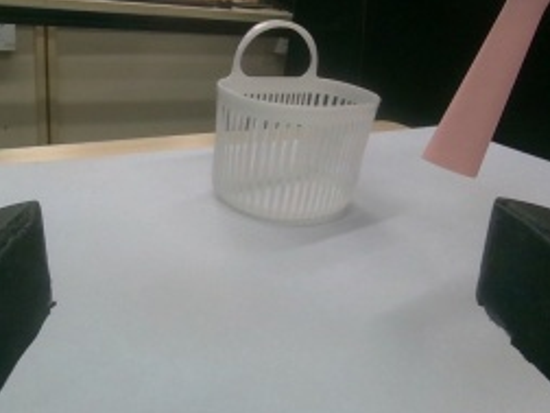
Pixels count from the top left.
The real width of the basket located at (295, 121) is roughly 119 mm.
